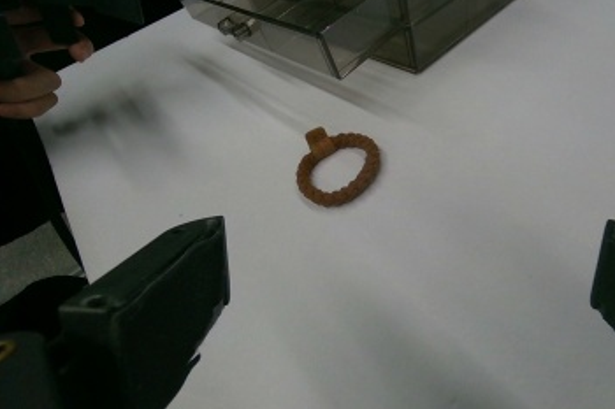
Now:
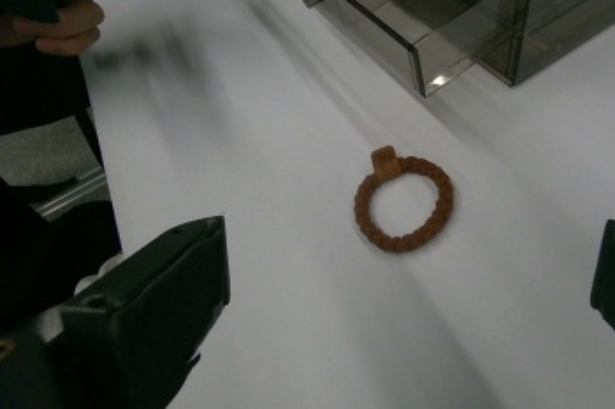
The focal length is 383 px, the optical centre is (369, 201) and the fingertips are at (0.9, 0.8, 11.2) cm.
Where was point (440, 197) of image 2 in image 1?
[367, 155]
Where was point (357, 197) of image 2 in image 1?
[298, 171]
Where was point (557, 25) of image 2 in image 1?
[438, 20]
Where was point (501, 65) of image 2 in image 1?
[404, 60]
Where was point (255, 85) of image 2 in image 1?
[203, 117]
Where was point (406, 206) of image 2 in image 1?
[341, 170]
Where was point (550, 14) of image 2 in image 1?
[429, 8]
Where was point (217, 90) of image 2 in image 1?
[169, 126]
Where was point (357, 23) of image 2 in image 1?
[281, 46]
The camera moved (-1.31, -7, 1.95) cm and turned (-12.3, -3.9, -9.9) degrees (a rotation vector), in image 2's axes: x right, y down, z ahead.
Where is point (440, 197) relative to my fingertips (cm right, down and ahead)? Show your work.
In image 1: (367, 155)
Lens distortion: small
With the camera's turn undone = (367, 155) rotated by (12.3, 3.9, 9.9) degrees = (409, 71)
Shift in y = 71 - 197 = -126 px
Pixels from centre = 71 - 201 = -130 px
Depth = (focal length * move down - pixels from centre * move ahead) / shift = (383 * (-7) - (-130) * 1.95) / (-126) = (-2681 - (-253.5)) / (-126) = -2427.5 / (-126) = 19.3 cm
Right of the camera = (x - centre x) * depth / focal length = (440 - 369) * 19.3 / 383 = 3.6 cm
Down from the camera = (y - centre y) * depth / focal length = (197 - 201) * 19.3 / 383 = -0.2 cm
From the fingertips = (right, down, depth) - fingertips = (3.6, -0.2, 19.3) - (0.9, 0.8, 11.2) = (2.7, -1.0, 8.1) cm
Between the fingers? no
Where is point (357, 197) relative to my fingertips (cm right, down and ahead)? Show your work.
In image 1: (298, 171)
Lens distortion: small
With the camera's turn undone = (298, 171) rotated by (12.3, 3.9, 9.9) degrees = (336, 76)
Shift in y = 76 - 197 = -121 px
Pixels from centre = 76 - 201 = -125 px
Depth = (focal length * move down - pixels from centre * move ahead) / shift = (383 * (-7) - (-125) * 1.95) / (-121) = (-2681 - (-243.75)) / (-121) = -2437.25 / (-121) = 20.1 cm
Right of the camera = (x - centre x) * depth / focal length = (357 - 369) * 20.1 / 383 = -0.6 cm
Down from the camera = (y - centre y) * depth / focal length = (197 - 201) * 20.1 / 383 = -0.2 cm
From the fingertips = (right, down, depth) - fingertips = (-0.6, -0.2, 20.1) - (0.9, 0.8, 11.2) = (-1.5, -1.0, 8.9) cm
Between the fingers? no
